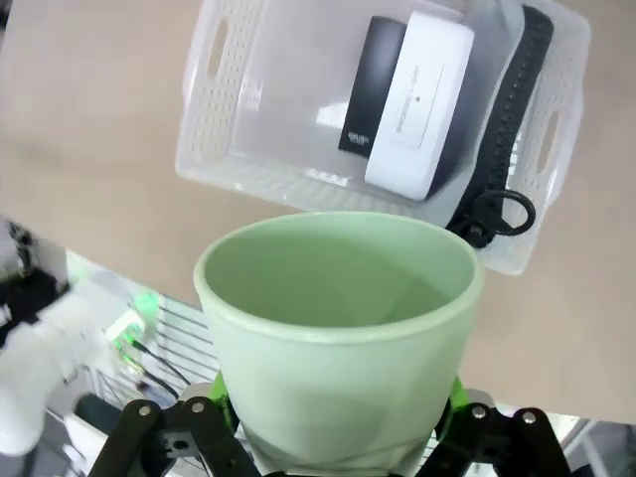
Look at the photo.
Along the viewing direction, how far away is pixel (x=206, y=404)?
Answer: 96mm
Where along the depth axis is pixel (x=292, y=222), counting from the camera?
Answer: 121mm
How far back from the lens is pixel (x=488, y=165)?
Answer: 213mm
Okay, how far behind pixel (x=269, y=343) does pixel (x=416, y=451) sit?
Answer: 23mm
